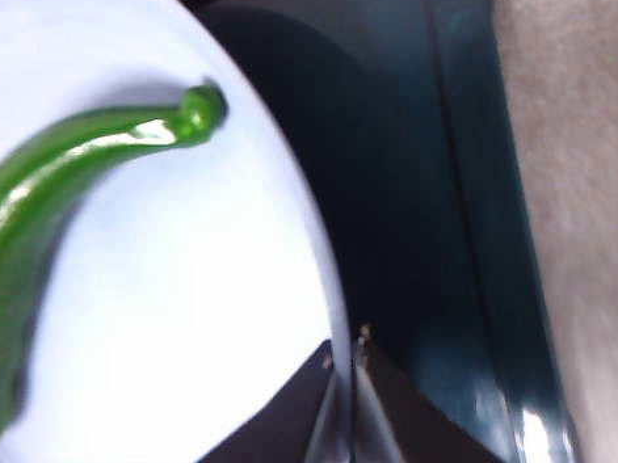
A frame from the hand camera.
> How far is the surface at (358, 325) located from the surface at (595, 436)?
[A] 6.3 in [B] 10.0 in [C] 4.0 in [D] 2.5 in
D
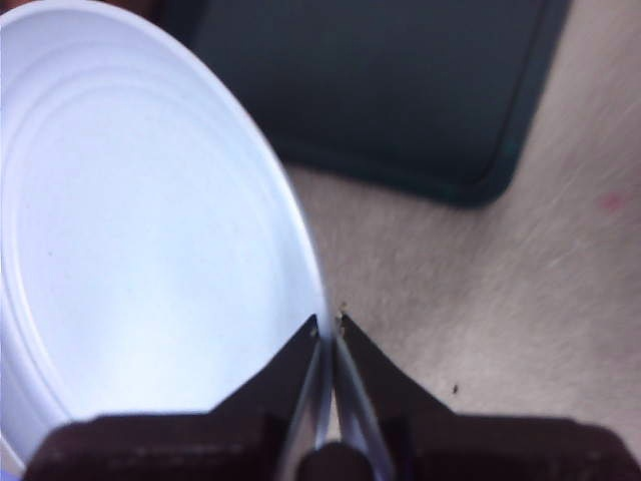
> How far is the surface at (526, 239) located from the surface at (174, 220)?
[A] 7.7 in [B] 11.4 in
A
